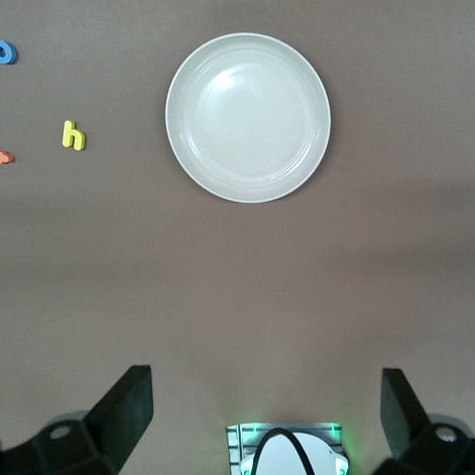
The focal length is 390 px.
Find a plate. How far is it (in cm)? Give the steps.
Location: (249, 119)
Edges: (248, 33), (248, 202)
Size in the image = 202 − 33 = 169 px
Physical size ≈ 19.8 cm
Depth = focal length × physical size / size in the image = 390 × 19.8 / 169 = 45.7 cm
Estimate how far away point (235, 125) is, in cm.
48.9
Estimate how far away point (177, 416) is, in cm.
65.4
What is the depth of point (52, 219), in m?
0.534
